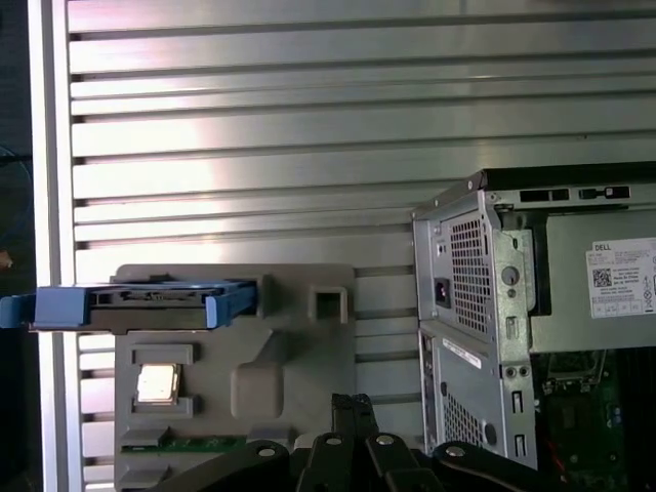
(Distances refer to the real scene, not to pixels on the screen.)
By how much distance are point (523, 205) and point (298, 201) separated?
0.213 metres

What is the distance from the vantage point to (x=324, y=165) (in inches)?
15.01

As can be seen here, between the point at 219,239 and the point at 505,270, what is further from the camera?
the point at 219,239

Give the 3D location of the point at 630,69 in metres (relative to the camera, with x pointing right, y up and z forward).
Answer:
(0.295, 0.176, 0.390)

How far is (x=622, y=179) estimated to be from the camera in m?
0.214

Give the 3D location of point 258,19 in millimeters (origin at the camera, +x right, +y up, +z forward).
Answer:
(-66, 220, 383)

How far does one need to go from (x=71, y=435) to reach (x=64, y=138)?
10.85 inches

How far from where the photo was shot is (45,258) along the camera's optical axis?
37.3 cm

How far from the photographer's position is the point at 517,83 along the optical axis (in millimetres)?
387

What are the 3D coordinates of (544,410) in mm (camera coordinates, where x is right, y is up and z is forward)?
(193, -143, 358)

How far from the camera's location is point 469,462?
10.2cm

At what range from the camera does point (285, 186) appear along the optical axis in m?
0.380

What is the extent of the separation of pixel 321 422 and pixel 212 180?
0.800ft

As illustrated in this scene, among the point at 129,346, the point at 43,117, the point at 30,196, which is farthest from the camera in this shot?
the point at 30,196

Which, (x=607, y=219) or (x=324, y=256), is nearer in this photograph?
(x=607, y=219)

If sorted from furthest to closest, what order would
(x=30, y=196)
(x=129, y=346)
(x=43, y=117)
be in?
(x=30, y=196) > (x=43, y=117) > (x=129, y=346)

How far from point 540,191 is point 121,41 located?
1.279 feet

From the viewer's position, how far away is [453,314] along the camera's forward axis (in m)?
0.316

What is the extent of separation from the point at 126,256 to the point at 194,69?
18.8 centimetres

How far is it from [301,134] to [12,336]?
1.201 meters

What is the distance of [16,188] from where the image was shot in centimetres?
118.5

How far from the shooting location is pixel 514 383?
0.205 m
